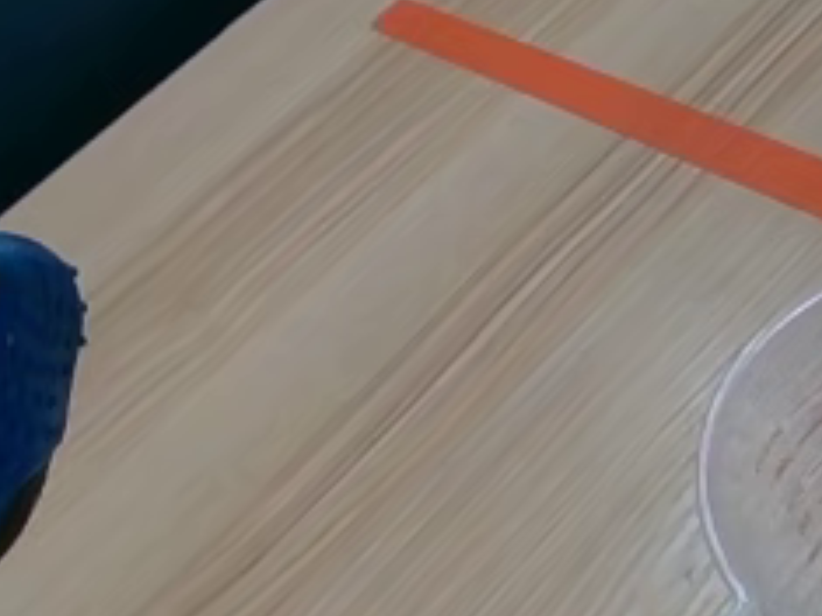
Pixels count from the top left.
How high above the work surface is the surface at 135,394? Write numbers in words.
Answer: Zero centimetres.
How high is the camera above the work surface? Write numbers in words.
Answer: Twenty-nine centimetres.
